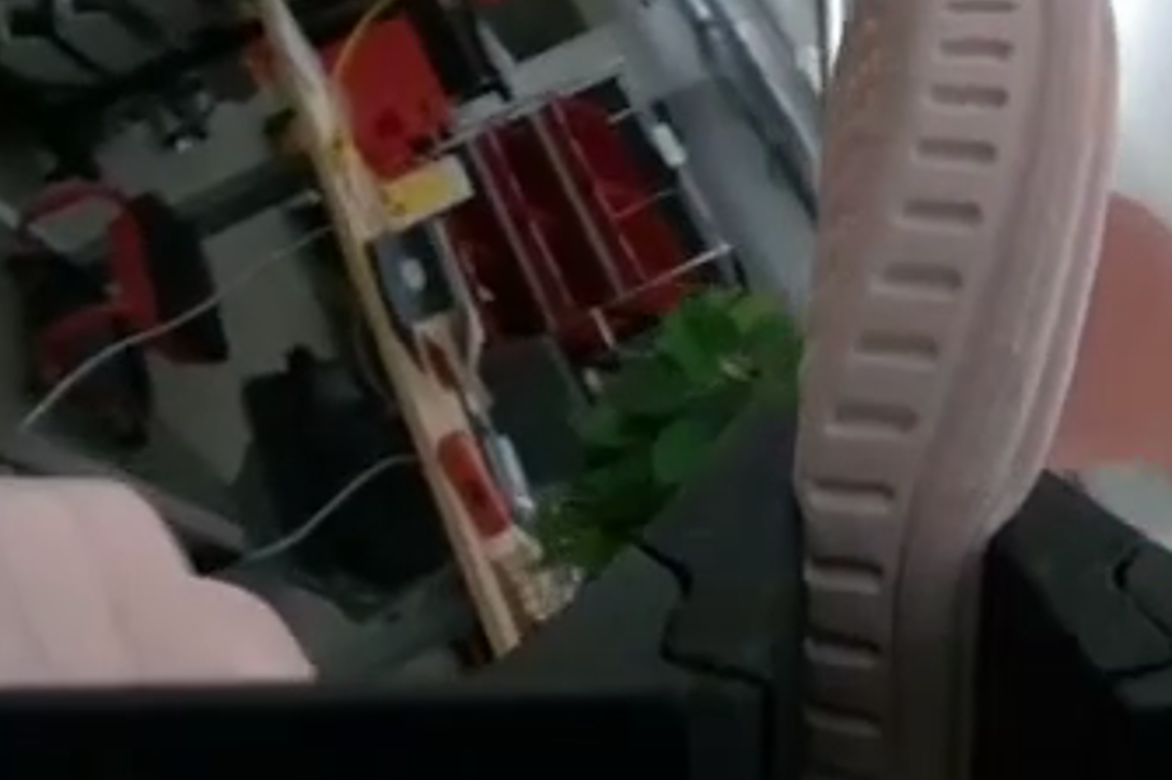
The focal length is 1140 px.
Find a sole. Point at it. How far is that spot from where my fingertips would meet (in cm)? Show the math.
Where the fingertips would meet: pixel (854, 466), depth ≈ 11.0 cm
Sole: pixel (970, 96), depth ≈ 8.9 cm
Forward = object depth - fingertip depth = 8.9 - 11.0 = -2.1 cm
Right of the fingertips ≈ 0.7 cm
Down from the fingertips ≈ -3.3 cm
Straight-line distance = √(forward² + right² + down²) = √((-2.1)² + 0.7² + (-3.3)²) = 4.0 cm
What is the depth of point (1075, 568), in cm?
7.0
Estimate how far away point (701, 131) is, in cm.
598.2
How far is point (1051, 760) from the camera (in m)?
0.07
